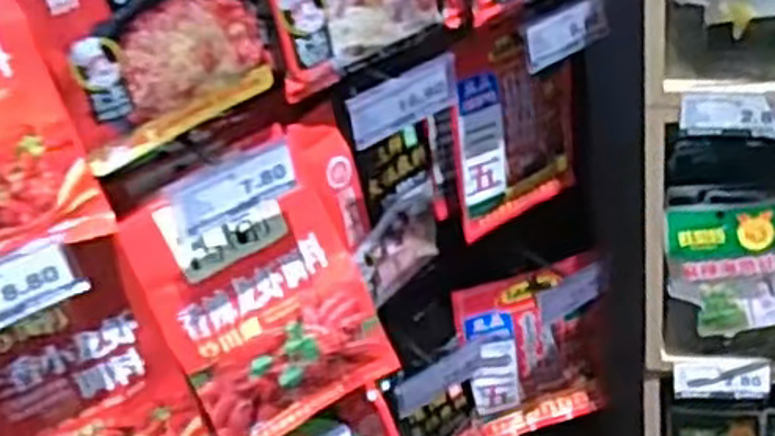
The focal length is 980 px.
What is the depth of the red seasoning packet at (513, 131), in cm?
96.9
